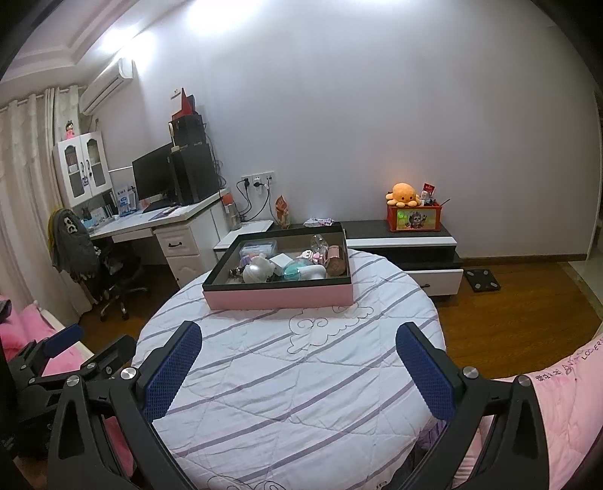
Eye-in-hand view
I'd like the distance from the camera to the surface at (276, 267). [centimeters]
48.3 centimeters

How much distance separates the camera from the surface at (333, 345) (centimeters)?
32.3 centimeters

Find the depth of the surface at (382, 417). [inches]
8.2 inches

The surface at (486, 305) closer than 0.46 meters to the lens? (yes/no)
No

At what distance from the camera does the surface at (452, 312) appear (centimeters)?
113.6 centimeters

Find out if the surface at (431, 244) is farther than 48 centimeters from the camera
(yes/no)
Yes

